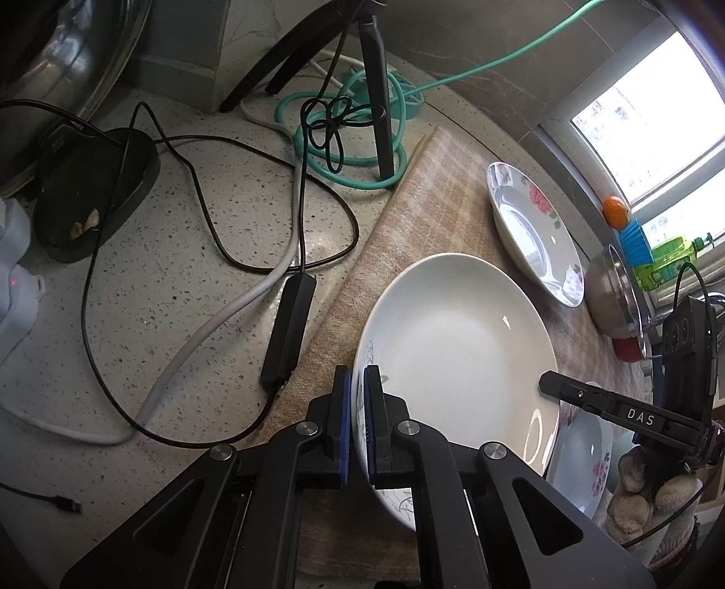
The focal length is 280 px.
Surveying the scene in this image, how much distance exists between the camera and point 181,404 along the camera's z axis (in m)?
0.136

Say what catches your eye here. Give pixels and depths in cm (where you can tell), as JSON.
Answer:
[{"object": "steel bowl", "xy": [612, 295]}, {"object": "beige checked cloth", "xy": [408, 236], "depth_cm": 19.8}, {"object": "green cable", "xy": [347, 161]}, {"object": "speckled counter", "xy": [181, 317], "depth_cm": 15.2}, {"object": "tripod leg", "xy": [381, 100], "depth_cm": 17.9}]

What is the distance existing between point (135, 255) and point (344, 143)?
0.735 feet

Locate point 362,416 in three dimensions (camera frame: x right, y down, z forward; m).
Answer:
(0.002, 0.050, 0.114)

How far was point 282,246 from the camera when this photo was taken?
0.640ft

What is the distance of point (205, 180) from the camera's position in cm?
18.7

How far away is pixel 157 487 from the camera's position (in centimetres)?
10.9

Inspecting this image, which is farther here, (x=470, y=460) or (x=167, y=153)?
(x=167, y=153)

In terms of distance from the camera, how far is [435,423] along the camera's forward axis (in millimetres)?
154

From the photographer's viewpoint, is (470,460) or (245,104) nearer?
(470,460)

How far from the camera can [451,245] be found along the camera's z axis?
21.7 cm

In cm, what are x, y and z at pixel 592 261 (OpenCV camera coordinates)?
(34.9, -5.9, 30.2)

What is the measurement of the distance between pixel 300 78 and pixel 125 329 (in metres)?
0.358

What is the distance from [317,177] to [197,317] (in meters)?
0.155

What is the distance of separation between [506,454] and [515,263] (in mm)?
228

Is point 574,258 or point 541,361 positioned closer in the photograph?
point 541,361

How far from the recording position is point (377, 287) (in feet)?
0.577

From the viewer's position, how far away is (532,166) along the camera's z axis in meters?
0.385
